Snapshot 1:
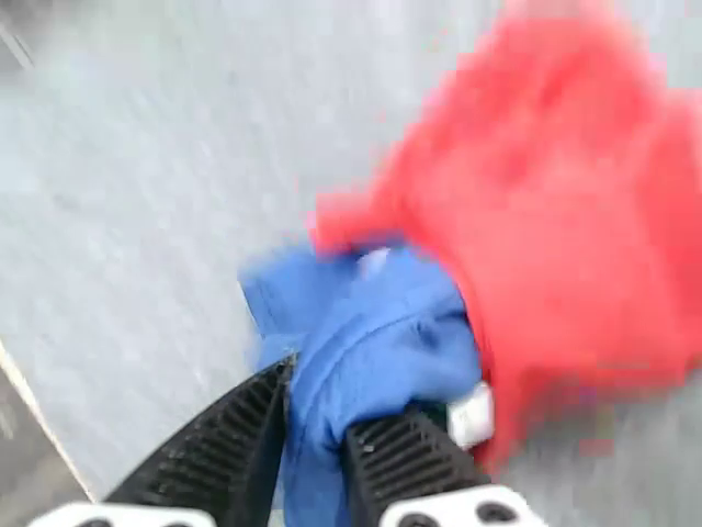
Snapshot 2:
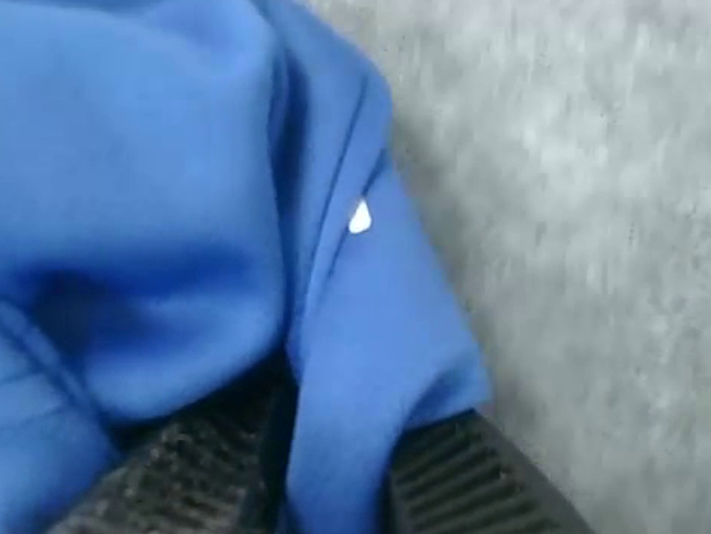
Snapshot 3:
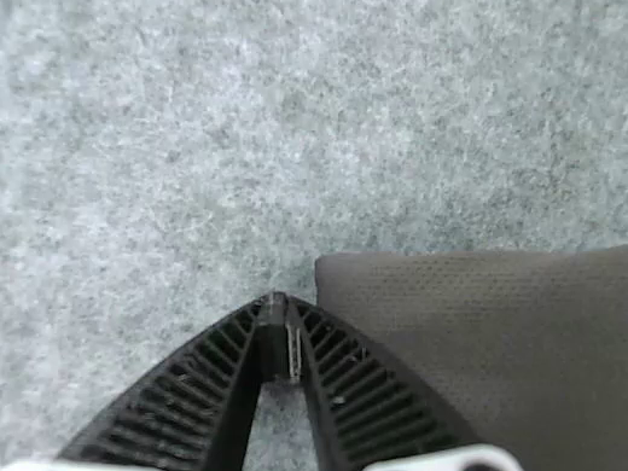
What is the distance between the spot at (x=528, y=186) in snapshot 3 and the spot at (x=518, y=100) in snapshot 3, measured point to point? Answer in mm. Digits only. 19
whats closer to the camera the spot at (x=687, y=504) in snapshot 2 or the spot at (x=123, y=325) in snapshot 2 spot at (x=123, y=325) in snapshot 2
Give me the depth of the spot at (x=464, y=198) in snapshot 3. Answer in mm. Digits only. 122
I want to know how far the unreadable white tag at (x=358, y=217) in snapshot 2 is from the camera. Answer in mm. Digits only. 107
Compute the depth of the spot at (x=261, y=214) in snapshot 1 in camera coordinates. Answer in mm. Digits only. 297
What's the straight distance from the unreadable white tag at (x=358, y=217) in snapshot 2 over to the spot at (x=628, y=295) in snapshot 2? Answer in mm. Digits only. 57
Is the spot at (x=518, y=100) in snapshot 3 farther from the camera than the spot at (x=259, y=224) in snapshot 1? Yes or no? no
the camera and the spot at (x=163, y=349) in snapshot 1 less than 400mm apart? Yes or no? yes
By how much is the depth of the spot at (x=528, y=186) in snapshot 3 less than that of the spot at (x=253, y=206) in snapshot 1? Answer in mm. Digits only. 175
